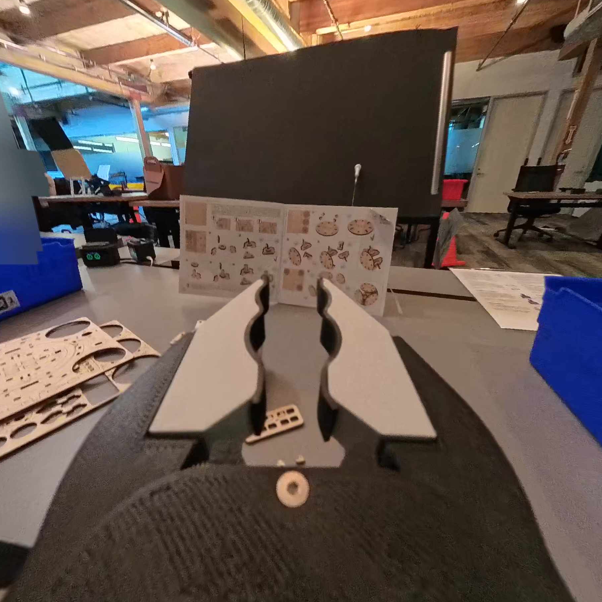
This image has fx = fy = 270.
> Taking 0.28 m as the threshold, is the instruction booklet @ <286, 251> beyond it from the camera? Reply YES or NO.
YES
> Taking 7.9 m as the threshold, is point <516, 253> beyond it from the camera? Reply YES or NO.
NO
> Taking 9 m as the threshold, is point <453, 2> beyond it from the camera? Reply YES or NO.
NO
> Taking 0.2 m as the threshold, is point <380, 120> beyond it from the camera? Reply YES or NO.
YES
